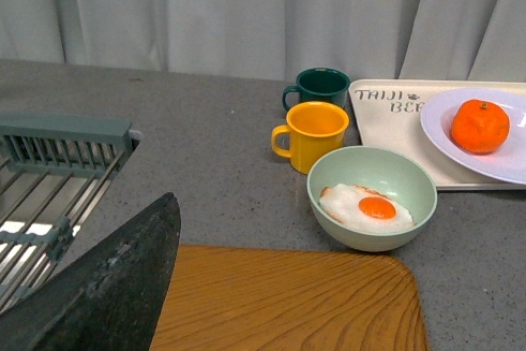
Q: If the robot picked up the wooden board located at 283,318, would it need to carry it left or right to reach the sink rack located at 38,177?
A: left
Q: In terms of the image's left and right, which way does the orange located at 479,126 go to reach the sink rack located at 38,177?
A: left
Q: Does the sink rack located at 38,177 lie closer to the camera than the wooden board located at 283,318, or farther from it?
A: farther
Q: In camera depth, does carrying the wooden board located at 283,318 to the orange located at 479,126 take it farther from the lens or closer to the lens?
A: farther
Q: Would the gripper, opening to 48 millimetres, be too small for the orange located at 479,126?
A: yes
